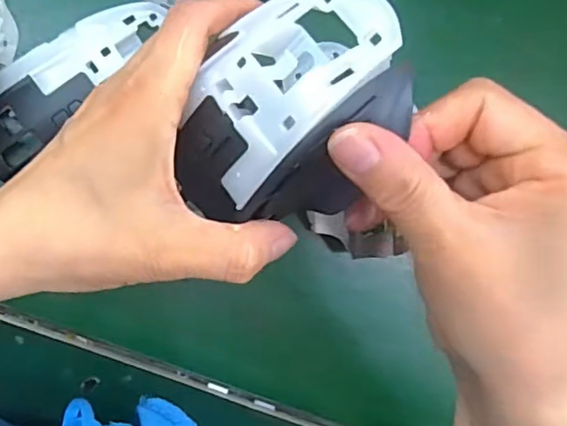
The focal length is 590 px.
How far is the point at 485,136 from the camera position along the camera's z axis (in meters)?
0.214

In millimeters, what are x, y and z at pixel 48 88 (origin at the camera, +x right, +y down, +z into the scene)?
(-107, -57, 253)

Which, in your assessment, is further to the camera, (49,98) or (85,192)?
(49,98)

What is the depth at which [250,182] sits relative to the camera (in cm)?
20.8

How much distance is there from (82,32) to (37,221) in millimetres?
116

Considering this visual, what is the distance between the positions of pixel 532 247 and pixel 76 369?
220mm

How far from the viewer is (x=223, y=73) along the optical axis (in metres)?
0.212

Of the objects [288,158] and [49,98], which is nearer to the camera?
[288,158]

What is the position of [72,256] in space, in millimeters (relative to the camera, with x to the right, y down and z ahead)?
(-71, 15, 189)

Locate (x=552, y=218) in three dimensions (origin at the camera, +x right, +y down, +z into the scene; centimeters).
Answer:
(7.8, 0.1, 20.6)

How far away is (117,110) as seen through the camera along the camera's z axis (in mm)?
198

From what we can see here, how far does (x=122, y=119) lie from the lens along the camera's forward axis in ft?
0.644

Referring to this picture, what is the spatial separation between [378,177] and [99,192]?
0.092 metres

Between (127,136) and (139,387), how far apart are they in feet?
0.571

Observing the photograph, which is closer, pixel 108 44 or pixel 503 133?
pixel 503 133

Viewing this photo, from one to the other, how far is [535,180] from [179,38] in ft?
0.406

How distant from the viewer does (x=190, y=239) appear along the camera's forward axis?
0.202m

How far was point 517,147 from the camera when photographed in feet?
0.688

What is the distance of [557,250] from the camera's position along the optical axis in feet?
0.677

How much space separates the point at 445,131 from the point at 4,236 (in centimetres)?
15.3

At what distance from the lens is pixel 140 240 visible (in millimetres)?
196
